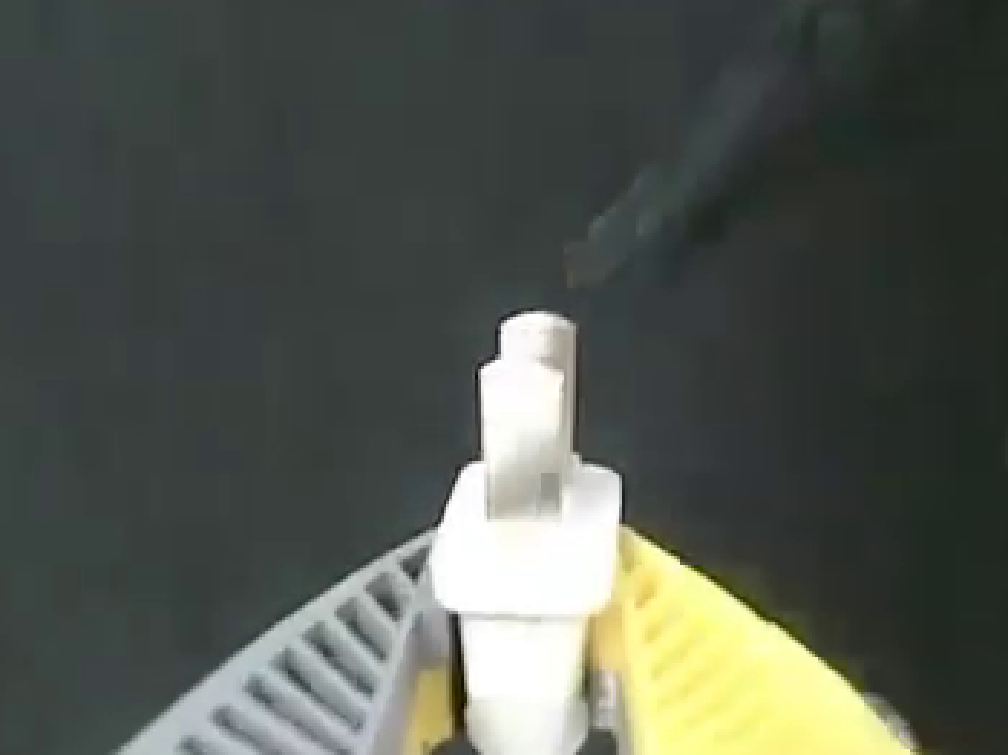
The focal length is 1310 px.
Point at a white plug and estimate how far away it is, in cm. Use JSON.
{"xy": [525, 540], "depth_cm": 12.1}
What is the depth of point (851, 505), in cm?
28.8
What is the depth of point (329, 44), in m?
0.272
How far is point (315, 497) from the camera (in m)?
0.275
